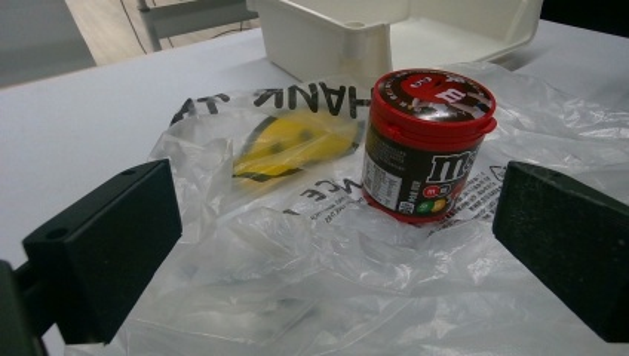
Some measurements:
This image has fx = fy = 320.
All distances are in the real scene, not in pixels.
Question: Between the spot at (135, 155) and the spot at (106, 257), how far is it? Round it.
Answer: About 9 inches.

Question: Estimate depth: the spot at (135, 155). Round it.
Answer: About 10 inches.

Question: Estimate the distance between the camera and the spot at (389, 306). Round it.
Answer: About 6 inches.

